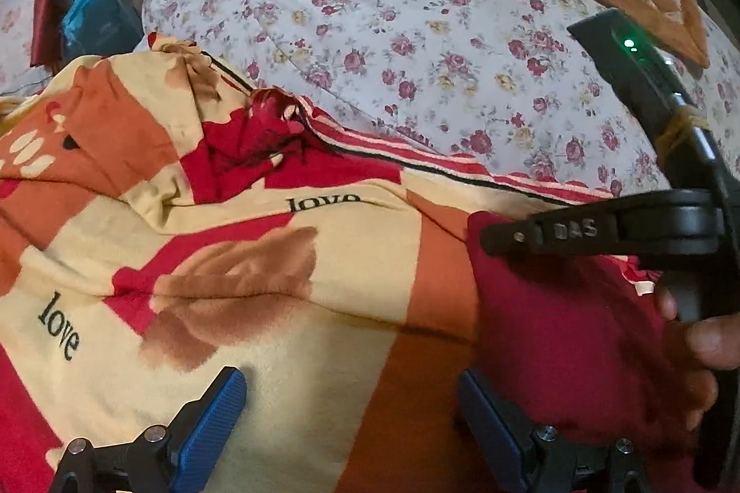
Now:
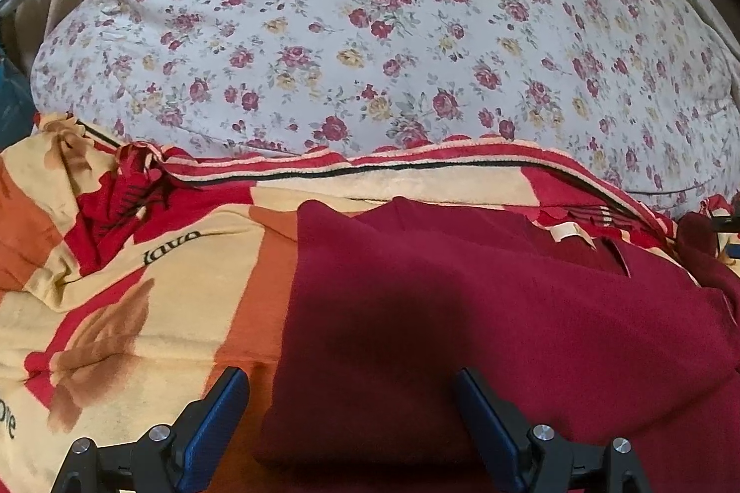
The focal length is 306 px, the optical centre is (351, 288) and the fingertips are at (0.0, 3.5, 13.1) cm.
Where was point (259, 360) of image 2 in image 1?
[444, 335]
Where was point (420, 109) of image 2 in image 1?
[555, 149]
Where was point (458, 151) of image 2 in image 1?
[576, 196]
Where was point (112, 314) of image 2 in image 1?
[250, 251]
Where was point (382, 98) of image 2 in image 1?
[528, 129]
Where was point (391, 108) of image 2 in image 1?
[533, 141]
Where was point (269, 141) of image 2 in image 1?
[418, 133]
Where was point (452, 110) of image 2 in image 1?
[579, 159]
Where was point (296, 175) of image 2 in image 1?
[441, 173]
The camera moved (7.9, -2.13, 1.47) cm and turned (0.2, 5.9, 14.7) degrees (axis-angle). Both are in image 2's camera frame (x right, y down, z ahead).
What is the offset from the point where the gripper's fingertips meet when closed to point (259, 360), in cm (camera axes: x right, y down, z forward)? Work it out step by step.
Same point in image 1: (444, 335)
Lens distortion: small
Without the rotation = (444, 335) rotated by (-0.2, -5.9, -14.7) degrees = (420, 314)
Parallax in x = 420 − 259 = 161 px
Pixels from centre = 420 − 351 = 69 px
Depth = (focal length × move right − pixels from centre × move ahead) ÷ parallax = (306 × 7.9 − 69 × 1.47) ÷ 161 = (2417.4 − 101.43) ÷ 161 = 2315.97 ÷ 161 = 14.4 cm
Right of the camera ≈ -4.6 cm
Down from the camera ≈ 3.6 cm
Offset = (right, down, depth) − fingertips = (-4.6, 3.6, 14.4) − (0.0, 3.5, 13.1) = (-4.6, 0.1, 1.3) cm
Is that point where the fingertips would close? maybe
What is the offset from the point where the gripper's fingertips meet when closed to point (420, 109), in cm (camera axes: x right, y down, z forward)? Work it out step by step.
Same point in image 1: (555, 149)
Lens distortion: too large to triangulate
Depth ≈ 25.1 cm
Right of the camera ≈ 6.5 cm
Down from the camera ≈ -17.0 cm
Offset = (right, down, depth) − fingertips = (6.5, -17.0, 25.1) − (0.0, 3.5, 13.1) = (6.5, -20.5, 12.0) cm
Is that point where the fingertips would close? no
